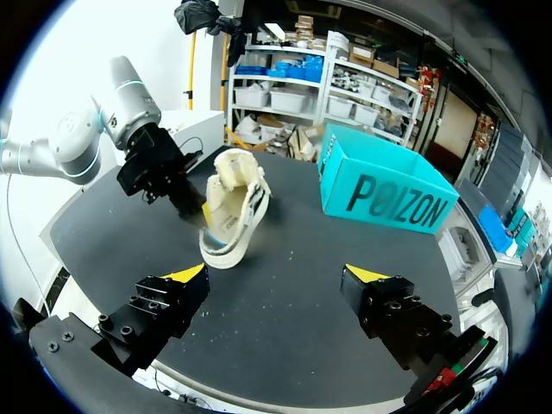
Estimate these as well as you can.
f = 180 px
Along the viewing direction, how far away is the point at x=217, y=70? about 175.5 cm
Say the depth of the point at x=217, y=350. about 18.4 cm
Determine whether the point at x=382, y=220 is positioned farther from the camera than the point at x=373, y=152. no
How far apart are the point at x=373, y=152 and the point at x=196, y=295 in real space, point to point? about 66.7 cm
